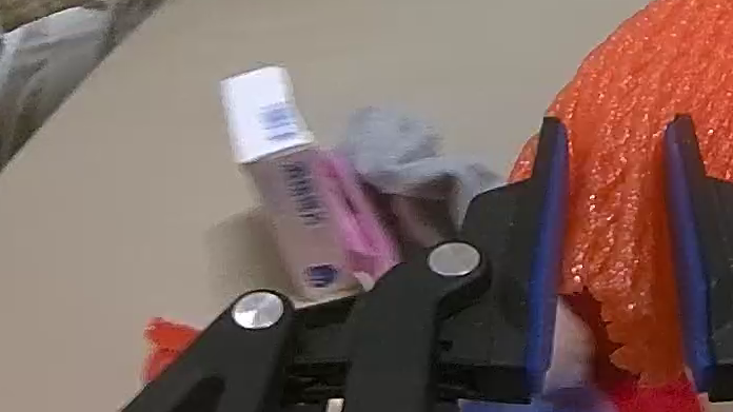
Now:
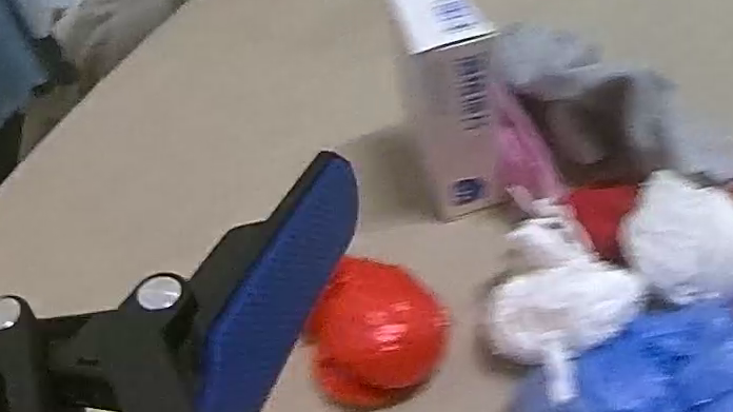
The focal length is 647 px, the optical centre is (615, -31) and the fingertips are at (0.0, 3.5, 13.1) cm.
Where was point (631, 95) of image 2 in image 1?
[456, 190]
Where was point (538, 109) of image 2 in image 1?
[382, 198]
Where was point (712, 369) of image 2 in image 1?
out of view
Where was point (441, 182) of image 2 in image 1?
[296, 268]
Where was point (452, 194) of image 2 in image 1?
[308, 278]
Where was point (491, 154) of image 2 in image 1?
[335, 244]
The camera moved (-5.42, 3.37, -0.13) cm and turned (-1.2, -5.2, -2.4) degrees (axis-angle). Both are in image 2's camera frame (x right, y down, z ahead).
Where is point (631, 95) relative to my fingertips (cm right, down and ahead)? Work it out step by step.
In image 1: (456, 190)
Lens distortion: too large to triangulate
Estimated depth ≈ 26.8 cm
Right of the camera = (x - centre x) · depth / focal length = (631 - 615) · 26.8 / 647 = 0.7 cm
Down from the camera = (y - centre y) · depth / focal length = (95 - (-31)) · 26.8 / 647 = 5.2 cm
Offset = (right, down, depth) - fingertips = (0.7, 5.2, 26.8) - (0.0, 3.5, 13.1) = (0.7, 1.7, 13.7) cm
If I closed now, would that point be between the fingertips? no
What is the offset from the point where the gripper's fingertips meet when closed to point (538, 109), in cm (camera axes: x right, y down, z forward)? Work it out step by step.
In image 1: (382, 198)
Lens distortion: too large to triangulate
Estimated depth ≈ 28.9 cm
Right of the camera ≈ -3.5 cm
Down from the camera ≈ 6.4 cm
Offset = (right, down, depth) - fingertips = (-3.5, 6.4, 28.9) - (0.0, 3.5, 13.1) = (-3.5, 2.9, 15.8) cm
If I closed now, would that point be between the fingertips? no
